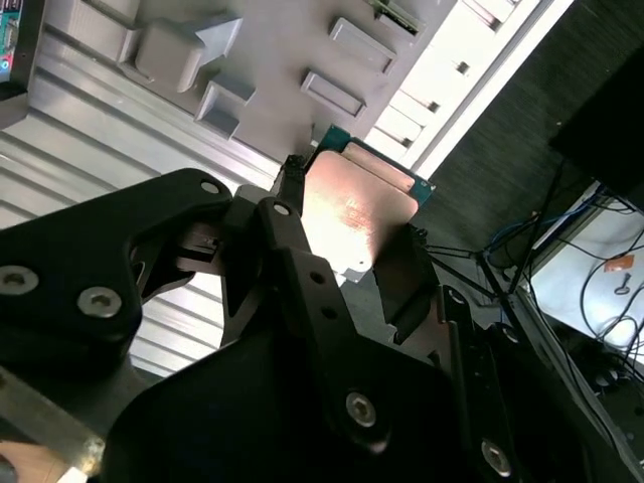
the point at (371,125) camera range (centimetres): 36.6
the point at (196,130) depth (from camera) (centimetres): 37.8
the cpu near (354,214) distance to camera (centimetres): 14.7
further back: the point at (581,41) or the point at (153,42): point at (581,41)
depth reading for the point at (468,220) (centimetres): 137.6
